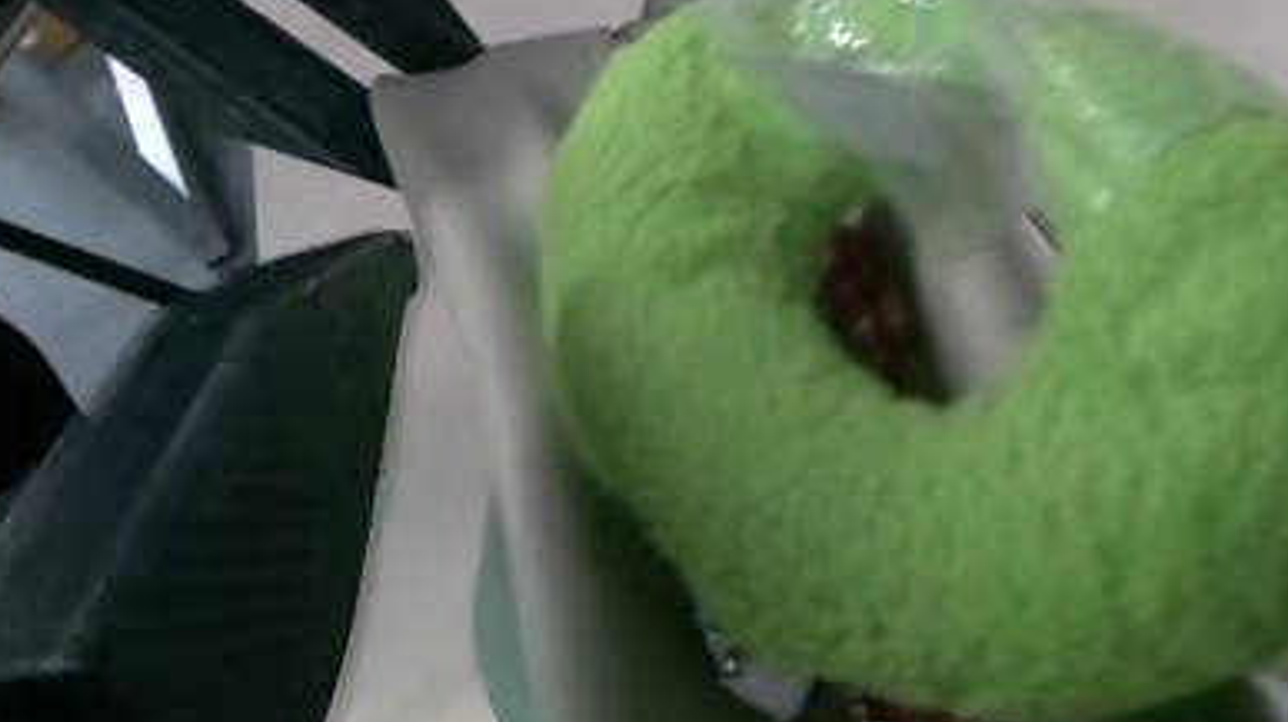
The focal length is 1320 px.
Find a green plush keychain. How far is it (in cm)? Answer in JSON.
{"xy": [1099, 534], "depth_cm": 7.9}
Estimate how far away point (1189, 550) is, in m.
0.078
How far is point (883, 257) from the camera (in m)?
0.101
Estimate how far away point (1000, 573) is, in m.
0.081
